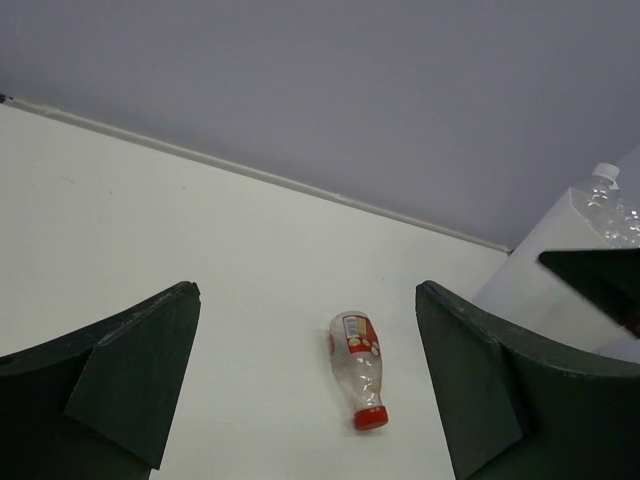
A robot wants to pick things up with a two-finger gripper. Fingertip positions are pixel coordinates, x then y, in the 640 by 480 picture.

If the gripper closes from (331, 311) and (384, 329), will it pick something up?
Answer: No

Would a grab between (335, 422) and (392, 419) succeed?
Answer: No

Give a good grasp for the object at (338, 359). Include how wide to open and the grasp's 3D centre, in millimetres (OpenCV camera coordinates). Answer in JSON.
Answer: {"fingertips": [[330, 365], [385, 370]], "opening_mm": 85, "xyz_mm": [47, 162, 516]}

